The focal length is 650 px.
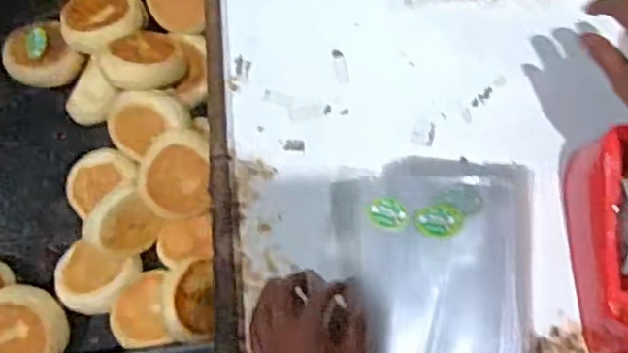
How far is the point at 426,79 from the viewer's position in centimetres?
68.1

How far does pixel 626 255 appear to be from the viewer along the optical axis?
0.528 meters

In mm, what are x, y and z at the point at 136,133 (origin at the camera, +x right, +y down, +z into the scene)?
(-208, -52, 805)

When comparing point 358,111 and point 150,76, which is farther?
point 150,76

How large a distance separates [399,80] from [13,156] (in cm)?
52.4

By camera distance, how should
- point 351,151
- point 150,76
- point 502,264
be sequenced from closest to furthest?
point 502,264 < point 351,151 < point 150,76

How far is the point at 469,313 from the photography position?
0.611m

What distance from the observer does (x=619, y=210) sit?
0.531m

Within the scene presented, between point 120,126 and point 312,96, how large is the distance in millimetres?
248

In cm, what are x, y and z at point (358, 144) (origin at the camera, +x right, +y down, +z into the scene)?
(4.7, -3.3, 67.6)

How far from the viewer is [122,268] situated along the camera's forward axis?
0.816 meters

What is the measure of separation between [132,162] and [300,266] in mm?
273

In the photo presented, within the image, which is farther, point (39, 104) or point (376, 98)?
point (39, 104)

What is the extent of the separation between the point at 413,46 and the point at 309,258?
0.253m

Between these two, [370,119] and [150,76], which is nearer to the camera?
[370,119]

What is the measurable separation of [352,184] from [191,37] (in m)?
0.322

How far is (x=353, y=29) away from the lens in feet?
2.317

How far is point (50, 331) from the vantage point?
0.815 metres

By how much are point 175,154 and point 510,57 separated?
0.394 meters

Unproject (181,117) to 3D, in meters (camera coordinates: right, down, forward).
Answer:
(-0.160, -0.073, 0.819)

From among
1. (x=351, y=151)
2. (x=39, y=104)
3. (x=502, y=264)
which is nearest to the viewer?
(x=502, y=264)

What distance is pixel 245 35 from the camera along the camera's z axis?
28.65 inches

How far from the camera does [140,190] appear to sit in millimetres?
789
